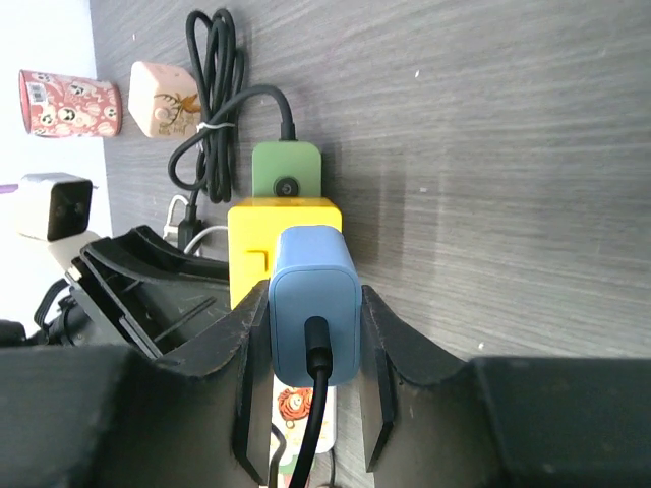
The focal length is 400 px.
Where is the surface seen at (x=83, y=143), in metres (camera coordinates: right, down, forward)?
(-0.458, -0.188, 0.744)

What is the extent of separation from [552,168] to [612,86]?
37mm

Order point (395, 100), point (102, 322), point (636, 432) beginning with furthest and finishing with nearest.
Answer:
point (102, 322) → point (395, 100) → point (636, 432)

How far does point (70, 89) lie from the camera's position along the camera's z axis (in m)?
0.56

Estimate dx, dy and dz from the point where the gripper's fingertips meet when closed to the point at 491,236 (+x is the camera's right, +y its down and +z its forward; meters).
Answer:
(0.086, -0.022, 0.052)

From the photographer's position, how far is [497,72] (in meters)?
0.19

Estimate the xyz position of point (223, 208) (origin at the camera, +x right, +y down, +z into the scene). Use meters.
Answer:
(-0.105, -0.035, 0.405)

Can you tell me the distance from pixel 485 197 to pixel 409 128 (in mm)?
61

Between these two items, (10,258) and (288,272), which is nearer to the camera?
(288,272)

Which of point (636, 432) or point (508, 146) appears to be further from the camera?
point (508, 146)

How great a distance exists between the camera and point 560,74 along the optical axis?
0.17 metres

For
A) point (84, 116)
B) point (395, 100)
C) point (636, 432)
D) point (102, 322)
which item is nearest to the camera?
point (636, 432)

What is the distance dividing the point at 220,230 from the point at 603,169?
0.34 m

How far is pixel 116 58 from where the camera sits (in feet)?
1.95

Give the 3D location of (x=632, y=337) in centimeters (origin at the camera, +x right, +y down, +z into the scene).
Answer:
(12.6, 3.9, 16.3)

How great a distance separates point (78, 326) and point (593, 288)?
1.019 ft

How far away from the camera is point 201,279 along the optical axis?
0.27 m

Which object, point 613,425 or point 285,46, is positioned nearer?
point 613,425

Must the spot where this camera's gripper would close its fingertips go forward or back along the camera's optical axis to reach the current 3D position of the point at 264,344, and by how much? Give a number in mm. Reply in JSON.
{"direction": "back", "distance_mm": 64}

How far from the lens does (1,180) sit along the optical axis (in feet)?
2.21

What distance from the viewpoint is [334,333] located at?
0.12 meters

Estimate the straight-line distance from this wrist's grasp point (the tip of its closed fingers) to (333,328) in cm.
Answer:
3.0

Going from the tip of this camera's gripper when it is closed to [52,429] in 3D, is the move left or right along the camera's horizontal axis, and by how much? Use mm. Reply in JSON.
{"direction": "left", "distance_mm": 18}

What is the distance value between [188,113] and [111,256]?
0.652 ft

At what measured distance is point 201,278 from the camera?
0.27m

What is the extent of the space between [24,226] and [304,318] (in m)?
0.24

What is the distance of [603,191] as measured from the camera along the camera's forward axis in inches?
6.41
